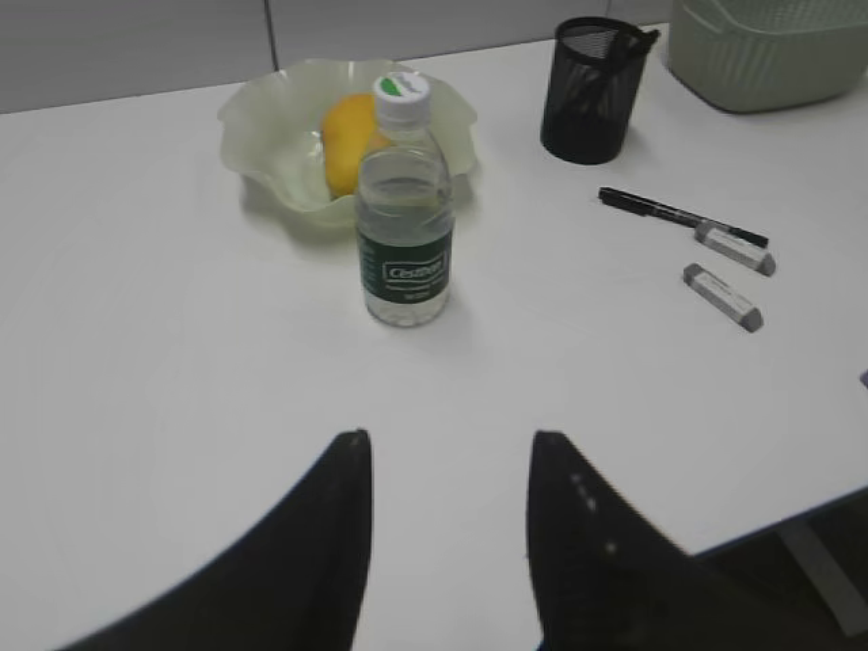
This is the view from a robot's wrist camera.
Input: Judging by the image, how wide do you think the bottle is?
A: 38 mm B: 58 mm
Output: B
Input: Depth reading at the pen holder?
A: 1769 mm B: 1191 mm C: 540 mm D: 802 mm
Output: C
